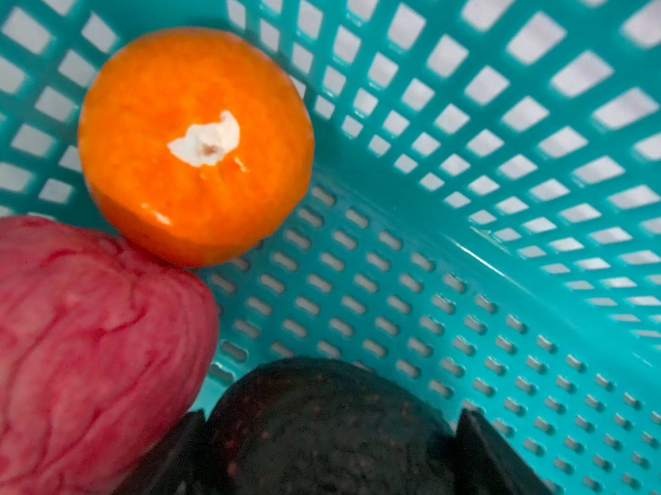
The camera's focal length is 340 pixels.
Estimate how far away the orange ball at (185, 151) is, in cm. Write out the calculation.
True size ≈ 6.0 cm
Endpoints: (115, 226), (272, 61)
Apparent size = √((272 - 115)² + (226 - 61)²) = 228 px
Distance from the camera = focal length × true size / apparent size = 340 × 6.0 / 228 = 8.9 cm
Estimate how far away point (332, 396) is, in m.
0.08
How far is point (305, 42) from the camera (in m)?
0.09
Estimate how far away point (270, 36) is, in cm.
9.6
